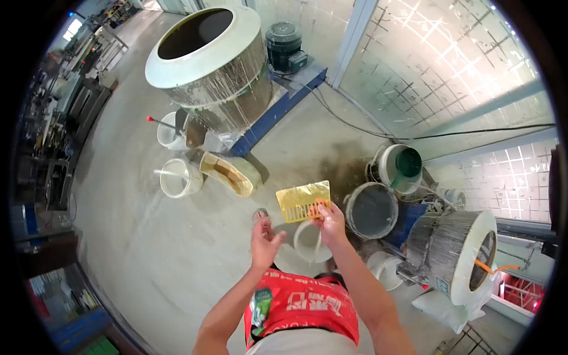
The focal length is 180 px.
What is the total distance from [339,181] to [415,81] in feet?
2.969

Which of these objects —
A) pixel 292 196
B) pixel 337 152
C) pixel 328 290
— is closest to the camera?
pixel 292 196

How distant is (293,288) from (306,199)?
12.50 inches

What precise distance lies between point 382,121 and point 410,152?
1.365ft

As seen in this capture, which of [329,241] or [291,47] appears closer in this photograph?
[329,241]

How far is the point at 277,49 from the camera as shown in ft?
2.742

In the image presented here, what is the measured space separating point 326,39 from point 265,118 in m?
0.732

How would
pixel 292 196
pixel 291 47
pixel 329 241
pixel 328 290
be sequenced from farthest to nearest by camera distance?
pixel 291 47
pixel 328 290
pixel 292 196
pixel 329 241

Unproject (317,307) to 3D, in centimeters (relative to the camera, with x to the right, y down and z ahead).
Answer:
(9.5, 35.8, 47.1)

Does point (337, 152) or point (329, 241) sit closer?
point (329, 241)

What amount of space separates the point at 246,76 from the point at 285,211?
1.643 ft

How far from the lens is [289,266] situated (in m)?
1.269

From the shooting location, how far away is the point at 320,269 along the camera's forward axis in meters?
1.206

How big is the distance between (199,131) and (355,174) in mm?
1126

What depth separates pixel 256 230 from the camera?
49.2cm

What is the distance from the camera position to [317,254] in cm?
86.9

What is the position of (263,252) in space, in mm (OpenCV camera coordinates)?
(-60, 157, 449)

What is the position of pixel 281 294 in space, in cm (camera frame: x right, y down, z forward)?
(-2.0, 34.3, 53.4)

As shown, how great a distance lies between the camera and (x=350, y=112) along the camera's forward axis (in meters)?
1.326

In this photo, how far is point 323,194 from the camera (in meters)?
0.518

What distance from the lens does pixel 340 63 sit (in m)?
1.042

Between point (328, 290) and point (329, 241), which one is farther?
point (328, 290)

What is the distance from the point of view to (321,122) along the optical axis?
1.312m
